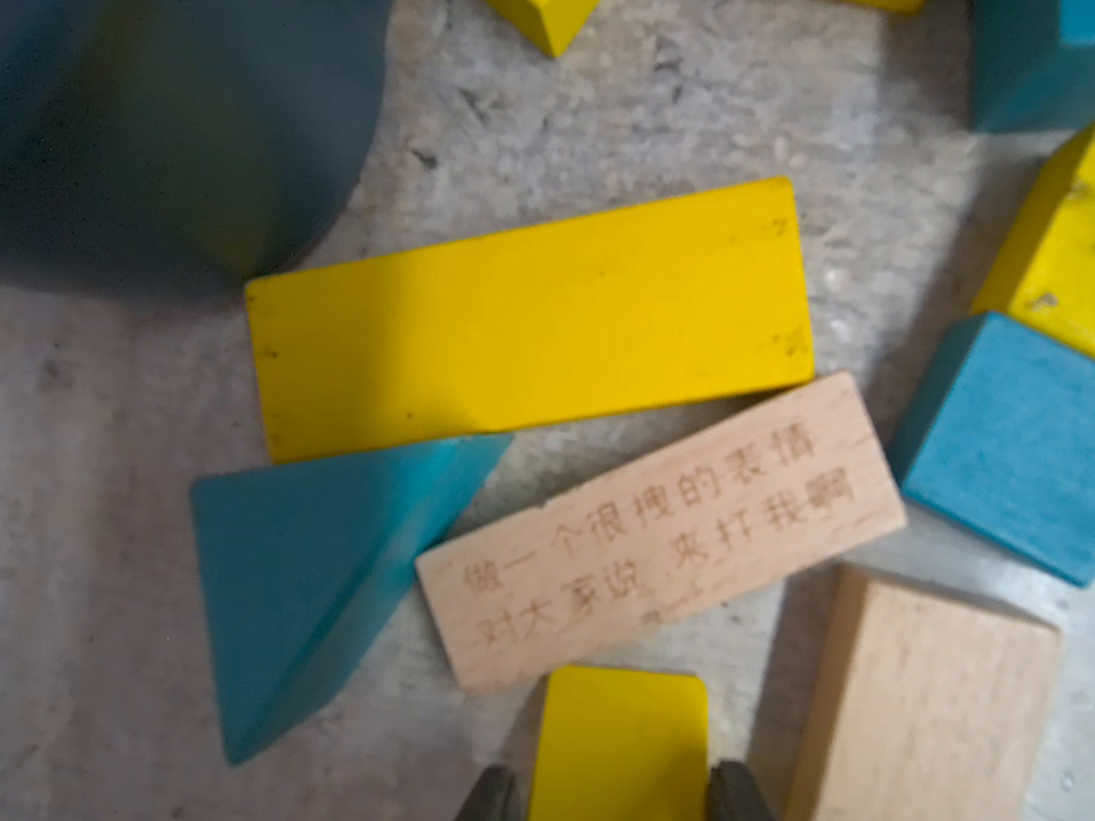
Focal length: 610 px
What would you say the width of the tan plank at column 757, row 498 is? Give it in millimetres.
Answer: 24 mm wide.
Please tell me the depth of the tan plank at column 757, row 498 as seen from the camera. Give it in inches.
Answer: Maybe 3.7 in.
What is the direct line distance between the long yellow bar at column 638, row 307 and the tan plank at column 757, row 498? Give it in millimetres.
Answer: ~33 mm
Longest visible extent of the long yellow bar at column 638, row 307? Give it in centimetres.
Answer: Approximately 8.9 cm.
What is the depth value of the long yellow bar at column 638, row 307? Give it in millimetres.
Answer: Depth: 94 mm.
